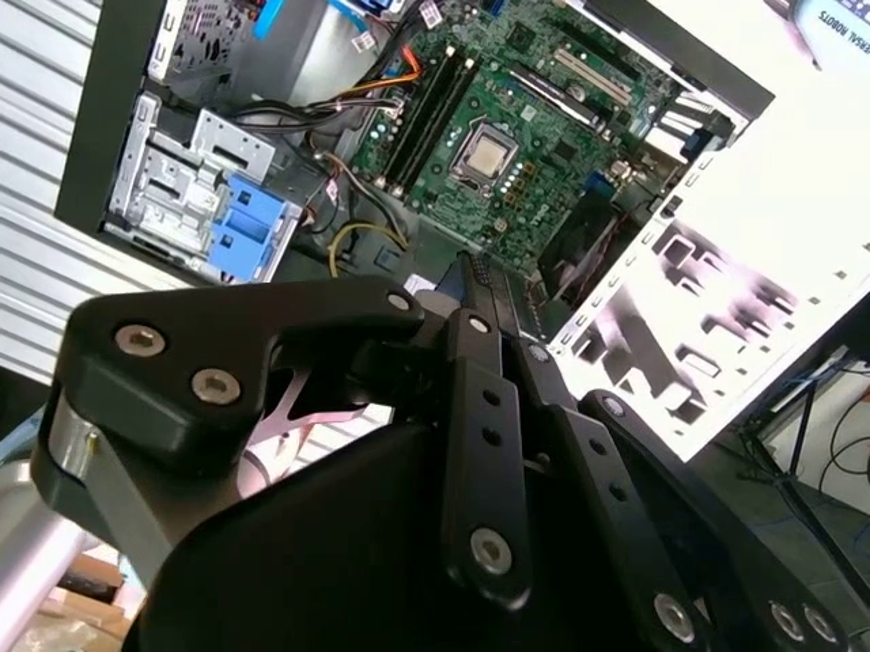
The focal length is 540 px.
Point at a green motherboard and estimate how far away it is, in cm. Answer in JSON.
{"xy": [548, 101], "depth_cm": 46.2}
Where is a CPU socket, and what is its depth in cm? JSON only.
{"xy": [487, 152], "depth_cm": 54.9}
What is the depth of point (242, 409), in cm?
7.2
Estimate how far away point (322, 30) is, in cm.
51.9
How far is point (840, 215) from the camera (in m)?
0.590
